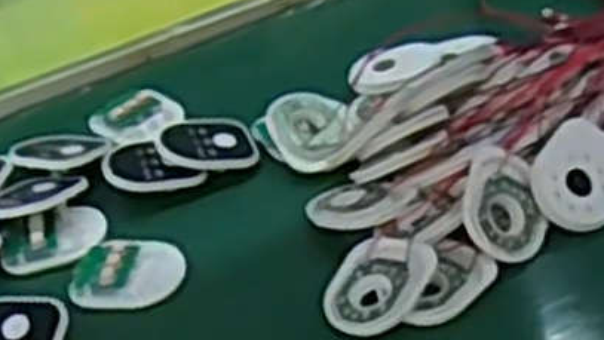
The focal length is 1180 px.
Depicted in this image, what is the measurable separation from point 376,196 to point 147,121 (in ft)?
0.58

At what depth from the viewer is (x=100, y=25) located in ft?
2.67

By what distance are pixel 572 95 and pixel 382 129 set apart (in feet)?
0.34

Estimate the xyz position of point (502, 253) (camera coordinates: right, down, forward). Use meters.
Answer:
(0.099, 0.041, 0.580)

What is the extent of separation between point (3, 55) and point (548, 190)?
399mm

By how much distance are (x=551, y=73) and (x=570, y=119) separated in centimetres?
5.2

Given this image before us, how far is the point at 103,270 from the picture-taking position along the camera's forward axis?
610mm

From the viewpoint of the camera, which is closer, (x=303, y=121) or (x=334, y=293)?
(x=334, y=293)

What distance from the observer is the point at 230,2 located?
0.82m

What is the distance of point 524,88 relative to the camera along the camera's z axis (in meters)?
0.66

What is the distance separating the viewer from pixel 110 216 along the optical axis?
659 millimetres

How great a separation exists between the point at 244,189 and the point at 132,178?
2.50 inches

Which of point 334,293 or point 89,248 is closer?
point 334,293

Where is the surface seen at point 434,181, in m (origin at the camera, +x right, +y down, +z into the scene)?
(0.069, 0.006, 0.616)

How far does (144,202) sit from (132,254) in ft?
0.15

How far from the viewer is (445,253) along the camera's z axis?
0.58m

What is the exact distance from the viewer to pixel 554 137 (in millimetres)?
608

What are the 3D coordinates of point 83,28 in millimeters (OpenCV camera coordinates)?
(-151, -98, 814)

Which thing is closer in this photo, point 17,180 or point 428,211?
point 428,211

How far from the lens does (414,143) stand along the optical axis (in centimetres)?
64.7

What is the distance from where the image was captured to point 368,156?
2.143 feet
